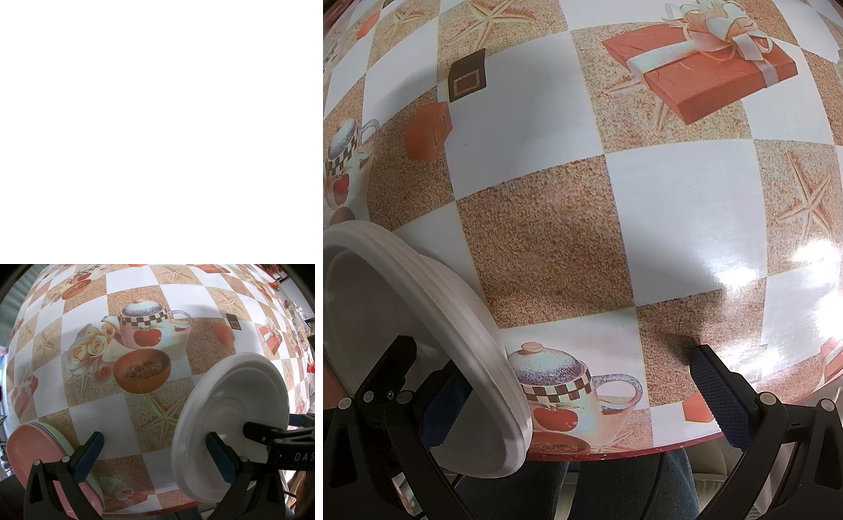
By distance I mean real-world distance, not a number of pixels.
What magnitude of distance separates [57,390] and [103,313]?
105 mm

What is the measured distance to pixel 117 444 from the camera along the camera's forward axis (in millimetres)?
115

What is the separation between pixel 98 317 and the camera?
4.10 inches

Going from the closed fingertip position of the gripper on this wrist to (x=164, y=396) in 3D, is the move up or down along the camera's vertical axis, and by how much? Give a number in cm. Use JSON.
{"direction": "up", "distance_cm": 3.7}

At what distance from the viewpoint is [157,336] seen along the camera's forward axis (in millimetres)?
111

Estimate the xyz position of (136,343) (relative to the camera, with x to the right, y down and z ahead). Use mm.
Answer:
(-20, -55, 111)

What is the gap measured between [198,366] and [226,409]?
0.054 meters

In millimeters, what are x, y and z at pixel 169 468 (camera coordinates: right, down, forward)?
(15, 79, 121)

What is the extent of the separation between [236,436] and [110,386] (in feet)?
0.500

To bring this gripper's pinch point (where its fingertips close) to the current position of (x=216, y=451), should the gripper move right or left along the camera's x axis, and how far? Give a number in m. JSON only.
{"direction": "right", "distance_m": 0.051}

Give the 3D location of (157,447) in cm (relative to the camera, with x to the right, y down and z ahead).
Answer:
(0.2, 5.1, 11.8)

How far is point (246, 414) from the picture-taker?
0.115 metres

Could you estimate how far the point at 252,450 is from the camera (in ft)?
0.355

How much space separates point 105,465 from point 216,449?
11.8cm

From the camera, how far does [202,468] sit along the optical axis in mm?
105

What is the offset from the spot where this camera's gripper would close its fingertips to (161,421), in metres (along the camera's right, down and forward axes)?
(0.005, -0.012, -0.014)

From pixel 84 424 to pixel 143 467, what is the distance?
0.259 feet

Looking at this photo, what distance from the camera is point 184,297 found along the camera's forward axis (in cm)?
10.5

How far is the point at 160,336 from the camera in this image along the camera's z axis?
0.111 metres

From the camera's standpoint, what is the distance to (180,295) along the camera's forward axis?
10.5 centimetres

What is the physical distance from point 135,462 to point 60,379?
12.8 centimetres

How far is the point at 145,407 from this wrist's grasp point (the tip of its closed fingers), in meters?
0.031
